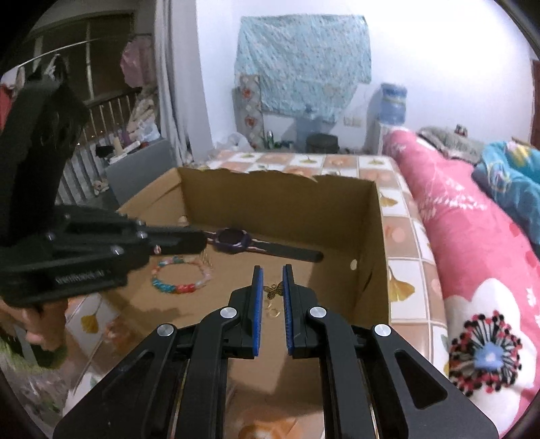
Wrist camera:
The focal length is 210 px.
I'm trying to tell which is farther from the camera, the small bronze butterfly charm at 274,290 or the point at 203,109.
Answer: It's the point at 203,109.
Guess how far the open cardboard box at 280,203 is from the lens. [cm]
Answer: The open cardboard box at 280,203 sits about 29.2 cm away.
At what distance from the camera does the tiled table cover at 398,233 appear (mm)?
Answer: 294 mm, roughly.
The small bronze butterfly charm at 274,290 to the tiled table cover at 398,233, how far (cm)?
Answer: Best guess: 21.6 cm.
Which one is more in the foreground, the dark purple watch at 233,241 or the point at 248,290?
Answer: The closer one is the point at 248,290.
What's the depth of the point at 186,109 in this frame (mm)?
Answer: 1521 mm, roughly.
